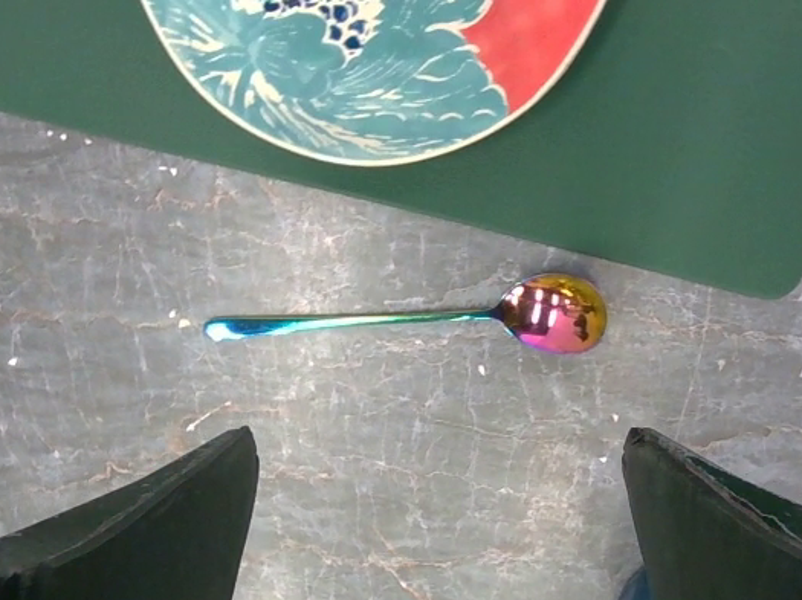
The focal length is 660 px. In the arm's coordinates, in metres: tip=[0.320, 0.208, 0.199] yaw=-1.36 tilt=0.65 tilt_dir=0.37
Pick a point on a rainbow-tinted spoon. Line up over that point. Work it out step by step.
Rainbow-tinted spoon: at (550, 309)
Going straight down, the gripper lands at: (488, 312)
Offset right in the picture ≈ 0.030 m
Offset up in the picture ≈ 0.006 m
Picture right, in the arm's axes = (cos(yaw), sin(yaw)) = (cos(-1.36), sin(-1.36)) = (0.209, -0.978)
Picture up, in the arm's axes = (-sin(yaw), cos(yaw)) = (0.978, 0.209)
Move = offset right * picture right + offset up * picture up = 0.030 * (0.209, -0.978) + 0.006 * (0.978, 0.209) = (0.012, -0.028) m
New position = tip + move = (0.320, 0.208) + (0.012, -0.028) = (0.332, 0.180) m
Length of the move = sqrt(0.012^2 + (-0.028)^2) = 0.030 m
Lined up to begin with (within 0.02 m)? 0.030 >= 0.02, so no
